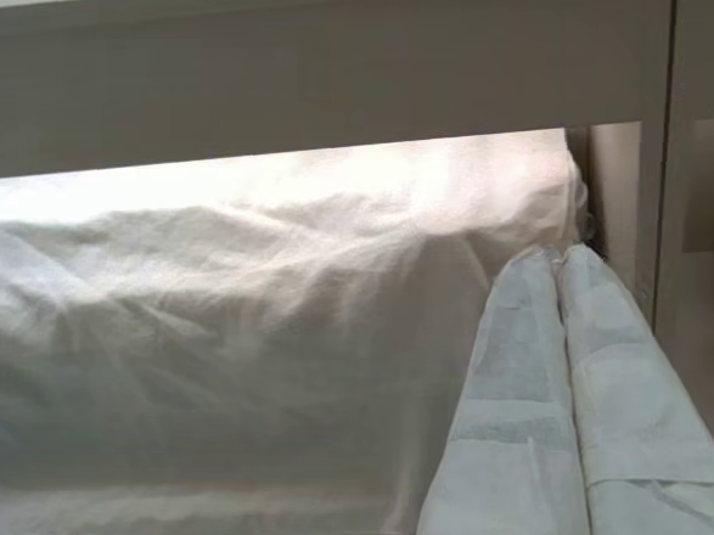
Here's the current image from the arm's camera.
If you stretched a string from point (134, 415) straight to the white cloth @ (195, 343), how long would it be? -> 108 mm.
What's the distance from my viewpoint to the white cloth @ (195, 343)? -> 773 mm.
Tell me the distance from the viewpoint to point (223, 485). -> 804 mm.
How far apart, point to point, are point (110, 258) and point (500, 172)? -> 385 mm.
